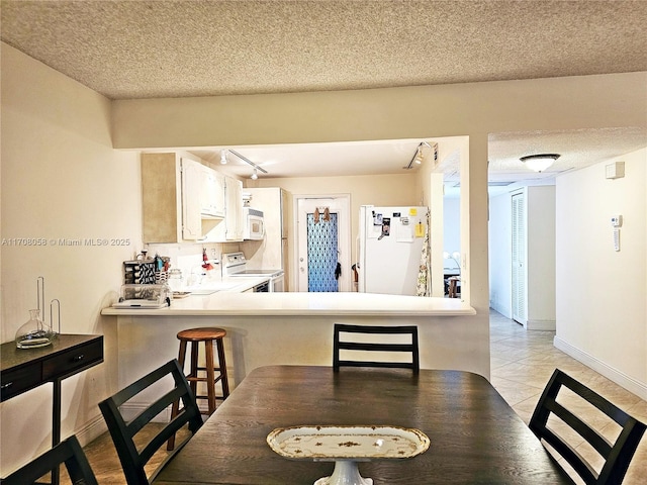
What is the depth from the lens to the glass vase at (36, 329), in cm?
218.4
